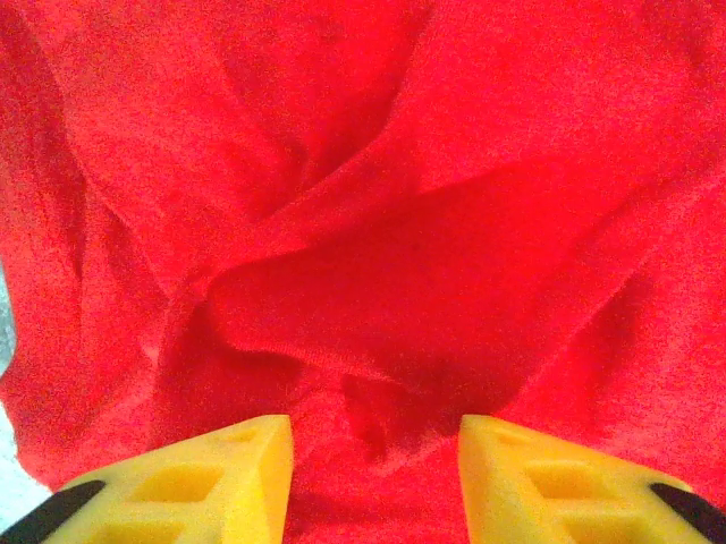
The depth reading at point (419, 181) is 0.096 meters.
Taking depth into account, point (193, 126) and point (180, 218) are 0.025 meters apart.
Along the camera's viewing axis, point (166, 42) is 0.111 meters out.
